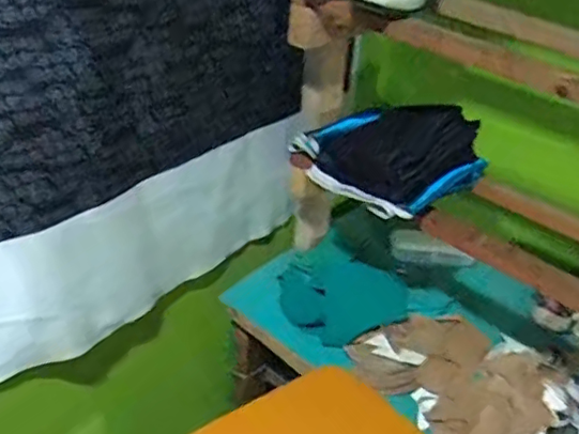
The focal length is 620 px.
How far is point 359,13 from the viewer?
806 millimetres

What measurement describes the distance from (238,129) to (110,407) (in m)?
0.549

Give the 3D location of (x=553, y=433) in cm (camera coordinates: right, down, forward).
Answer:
(37.3, 30.6, 87.4)

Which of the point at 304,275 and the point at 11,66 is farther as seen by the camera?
the point at 304,275

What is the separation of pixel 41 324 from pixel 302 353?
1.288 ft

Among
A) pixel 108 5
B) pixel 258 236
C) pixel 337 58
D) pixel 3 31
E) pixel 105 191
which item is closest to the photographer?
pixel 3 31

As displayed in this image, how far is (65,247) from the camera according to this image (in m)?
0.863

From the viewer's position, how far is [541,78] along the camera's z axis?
0.665 meters

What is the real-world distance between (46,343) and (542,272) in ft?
2.261

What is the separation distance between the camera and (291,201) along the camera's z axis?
3.784ft

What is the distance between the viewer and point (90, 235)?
2.910 ft

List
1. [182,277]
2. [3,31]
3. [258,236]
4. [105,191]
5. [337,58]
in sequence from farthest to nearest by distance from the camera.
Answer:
1. [258,236]
2. [182,277]
3. [337,58]
4. [105,191]
5. [3,31]

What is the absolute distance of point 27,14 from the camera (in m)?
0.658

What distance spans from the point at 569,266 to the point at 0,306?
3.079 ft

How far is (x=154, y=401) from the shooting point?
1.145 metres

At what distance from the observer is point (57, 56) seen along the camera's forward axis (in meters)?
0.704

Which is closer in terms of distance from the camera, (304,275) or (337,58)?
(337,58)

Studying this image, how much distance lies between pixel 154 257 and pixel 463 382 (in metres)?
0.514

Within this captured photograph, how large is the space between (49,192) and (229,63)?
1.078ft

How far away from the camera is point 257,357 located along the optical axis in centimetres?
117.2

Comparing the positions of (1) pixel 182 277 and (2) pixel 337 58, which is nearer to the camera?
(2) pixel 337 58

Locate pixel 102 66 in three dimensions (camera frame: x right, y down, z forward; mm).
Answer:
(-229, -184, 759)

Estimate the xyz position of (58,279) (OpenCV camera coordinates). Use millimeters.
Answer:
(-323, 88, 869)
